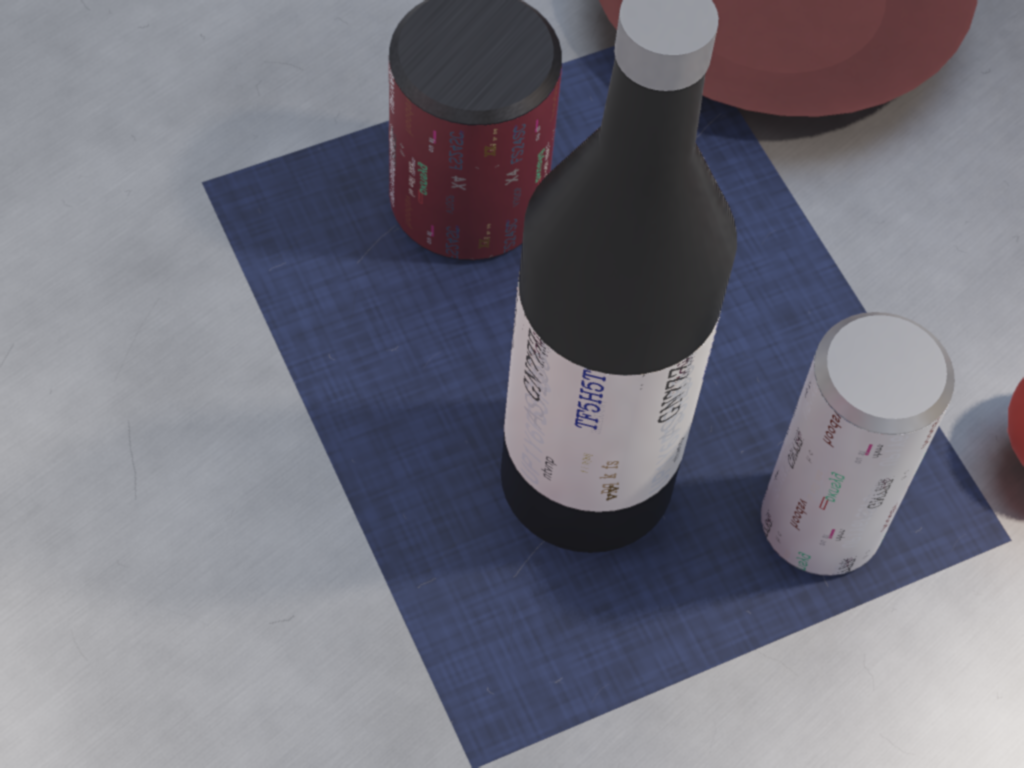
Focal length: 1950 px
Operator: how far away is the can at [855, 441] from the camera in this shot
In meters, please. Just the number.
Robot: 0.730
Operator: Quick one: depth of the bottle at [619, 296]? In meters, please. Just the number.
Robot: 0.666
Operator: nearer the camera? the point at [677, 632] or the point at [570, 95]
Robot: point at [677, 632]
